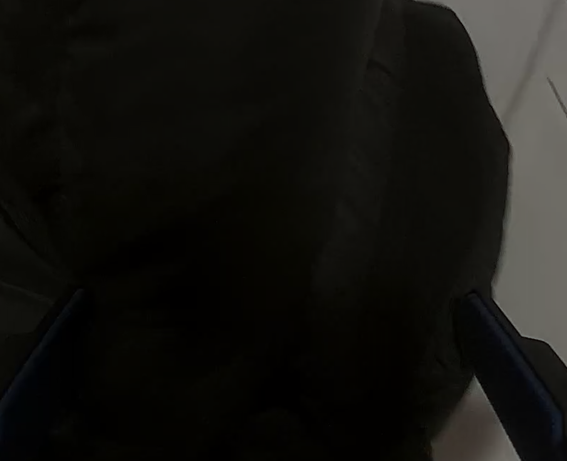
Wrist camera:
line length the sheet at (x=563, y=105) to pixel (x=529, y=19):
5.9 cm
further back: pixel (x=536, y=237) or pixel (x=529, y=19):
pixel (x=529, y=19)
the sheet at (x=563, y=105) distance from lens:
16.9 cm
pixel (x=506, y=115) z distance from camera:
16.8 cm
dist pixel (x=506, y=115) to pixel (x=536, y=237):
5.5 cm
